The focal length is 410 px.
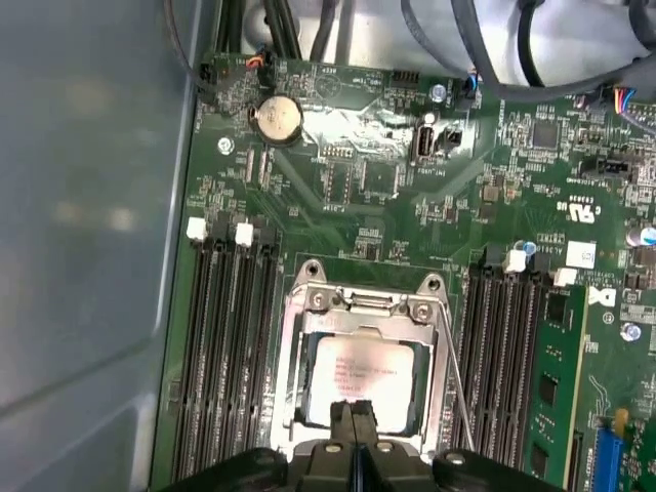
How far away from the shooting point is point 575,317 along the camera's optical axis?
0.515 ft

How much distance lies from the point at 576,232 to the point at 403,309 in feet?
0.290

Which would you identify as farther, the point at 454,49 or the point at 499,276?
the point at 454,49

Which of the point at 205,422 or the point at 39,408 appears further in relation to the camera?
the point at 205,422

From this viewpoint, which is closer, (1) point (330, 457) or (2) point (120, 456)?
(1) point (330, 457)

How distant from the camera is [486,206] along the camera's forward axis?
0.610 ft

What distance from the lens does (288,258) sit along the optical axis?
18.7 centimetres

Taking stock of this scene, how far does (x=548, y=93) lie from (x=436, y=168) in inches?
2.31

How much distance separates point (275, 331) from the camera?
7.25 inches

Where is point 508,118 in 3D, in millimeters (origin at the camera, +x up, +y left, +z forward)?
(61, -85, 187)

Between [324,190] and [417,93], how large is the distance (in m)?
0.062

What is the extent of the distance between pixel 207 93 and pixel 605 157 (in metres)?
0.185

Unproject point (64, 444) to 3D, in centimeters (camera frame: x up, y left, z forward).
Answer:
(-5.9, 8.0, 12.2)

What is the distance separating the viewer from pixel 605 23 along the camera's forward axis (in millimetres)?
201

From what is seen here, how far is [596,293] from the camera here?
18.5cm

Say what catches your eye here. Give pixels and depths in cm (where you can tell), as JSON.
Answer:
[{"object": "cpu", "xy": [360, 370], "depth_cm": 17.8}, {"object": "thin wire lever", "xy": [460, 390]}, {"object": "green motherboard", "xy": [379, 186], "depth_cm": 18.7}, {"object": "metal-framed socket", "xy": [306, 308], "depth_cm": 18.1}]

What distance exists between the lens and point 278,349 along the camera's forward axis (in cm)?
18.4

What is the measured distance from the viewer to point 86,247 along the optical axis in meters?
0.122
